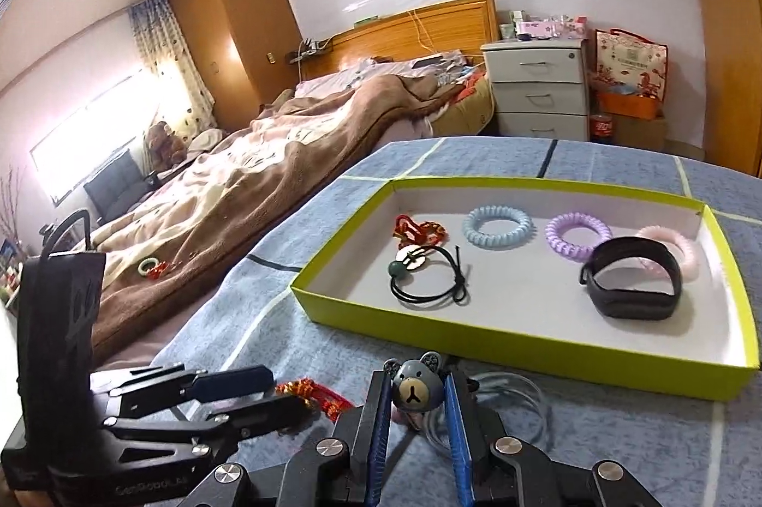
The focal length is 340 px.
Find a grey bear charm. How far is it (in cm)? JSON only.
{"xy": [418, 388], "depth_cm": 11.3}
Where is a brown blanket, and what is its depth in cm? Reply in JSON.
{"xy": [206, 218], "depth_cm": 58.9}
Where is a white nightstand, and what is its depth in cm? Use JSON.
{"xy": [540, 78], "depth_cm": 101.3}
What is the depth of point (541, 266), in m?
0.213
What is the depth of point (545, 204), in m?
0.246
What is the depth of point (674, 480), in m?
0.101
